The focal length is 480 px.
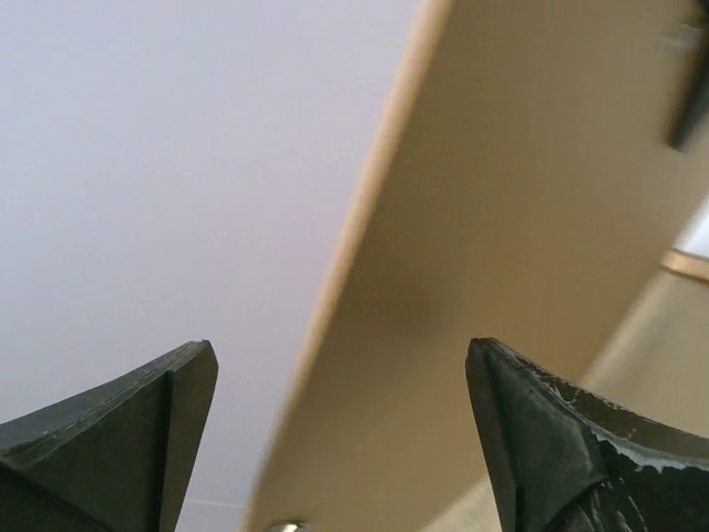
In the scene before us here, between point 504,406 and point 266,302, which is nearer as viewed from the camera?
point 504,406

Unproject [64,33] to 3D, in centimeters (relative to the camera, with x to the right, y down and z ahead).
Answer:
(-28.2, -22.6, 46.9)

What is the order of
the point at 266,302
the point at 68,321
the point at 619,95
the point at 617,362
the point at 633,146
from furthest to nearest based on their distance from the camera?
the point at 266,302 → the point at 68,321 → the point at 617,362 → the point at 633,146 → the point at 619,95

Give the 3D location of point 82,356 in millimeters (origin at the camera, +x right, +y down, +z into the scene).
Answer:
(-307, 102, 541)

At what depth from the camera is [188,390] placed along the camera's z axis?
0.418ft

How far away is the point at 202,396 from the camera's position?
13.6cm

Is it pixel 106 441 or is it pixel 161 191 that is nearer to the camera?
pixel 106 441

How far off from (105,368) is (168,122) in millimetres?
291

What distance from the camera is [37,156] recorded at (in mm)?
482

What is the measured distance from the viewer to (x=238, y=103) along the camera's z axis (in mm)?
556

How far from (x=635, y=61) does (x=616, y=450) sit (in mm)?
157

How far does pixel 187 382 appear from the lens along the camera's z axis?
12.7 centimetres

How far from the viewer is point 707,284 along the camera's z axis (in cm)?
41.4

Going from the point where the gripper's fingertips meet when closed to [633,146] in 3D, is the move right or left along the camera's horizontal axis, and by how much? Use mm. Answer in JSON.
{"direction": "right", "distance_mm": 122}

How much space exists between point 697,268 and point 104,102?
1.973 ft

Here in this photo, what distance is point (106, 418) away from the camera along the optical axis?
88 millimetres

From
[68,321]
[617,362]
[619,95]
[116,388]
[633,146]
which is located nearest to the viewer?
[116,388]

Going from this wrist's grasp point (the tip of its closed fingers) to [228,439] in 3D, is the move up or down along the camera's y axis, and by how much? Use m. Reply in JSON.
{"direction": "down", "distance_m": 0.212}

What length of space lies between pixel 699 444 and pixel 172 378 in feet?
0.353

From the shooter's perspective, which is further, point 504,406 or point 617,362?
point 617,362

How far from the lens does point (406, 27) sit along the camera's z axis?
0.632m

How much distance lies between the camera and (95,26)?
1.573 feet

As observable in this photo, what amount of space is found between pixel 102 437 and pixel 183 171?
502 mm

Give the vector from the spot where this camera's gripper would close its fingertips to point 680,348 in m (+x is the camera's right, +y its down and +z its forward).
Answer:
(0.294, 0.047, 0.263)

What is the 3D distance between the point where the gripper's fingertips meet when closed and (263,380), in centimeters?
54.1

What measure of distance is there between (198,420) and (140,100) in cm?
47.3

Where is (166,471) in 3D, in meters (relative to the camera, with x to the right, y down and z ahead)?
(-0.045, 0.049, 0.113)
